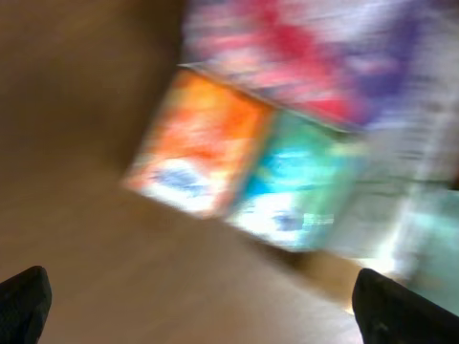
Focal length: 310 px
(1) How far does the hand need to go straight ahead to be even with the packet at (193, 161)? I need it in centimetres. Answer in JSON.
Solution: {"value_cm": 9}
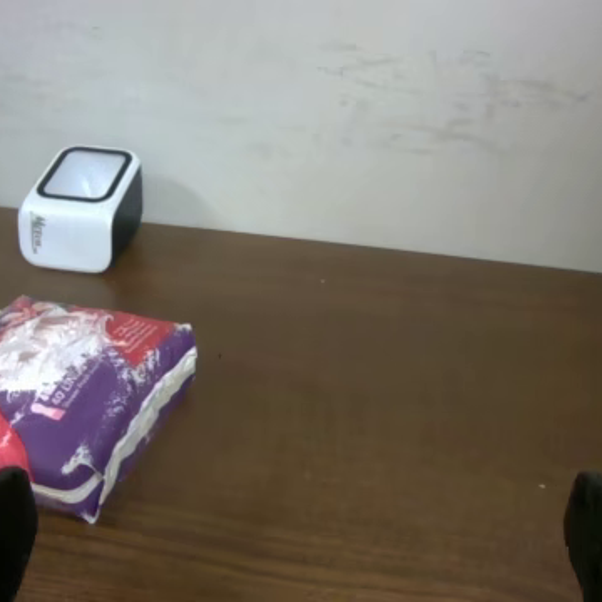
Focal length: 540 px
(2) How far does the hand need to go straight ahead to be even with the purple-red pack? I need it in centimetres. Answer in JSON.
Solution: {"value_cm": 16}
